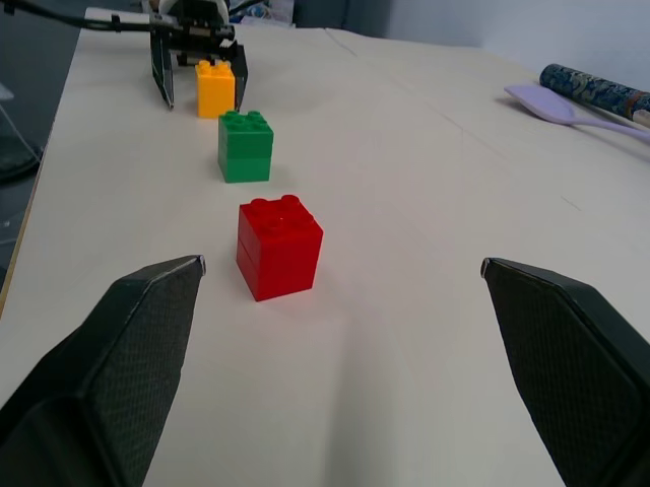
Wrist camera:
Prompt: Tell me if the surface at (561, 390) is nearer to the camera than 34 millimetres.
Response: No.

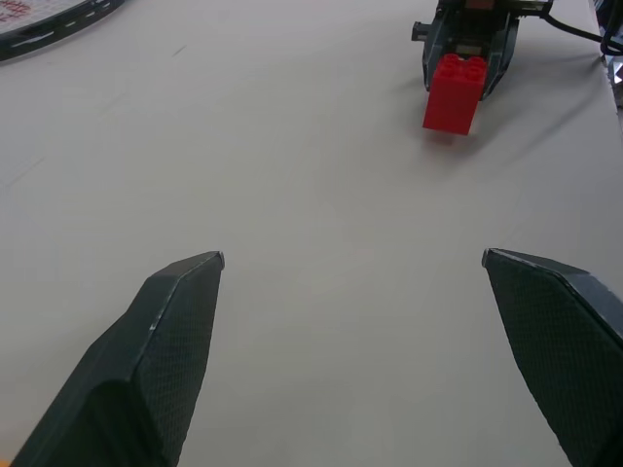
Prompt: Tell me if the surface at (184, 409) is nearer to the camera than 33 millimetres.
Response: No.

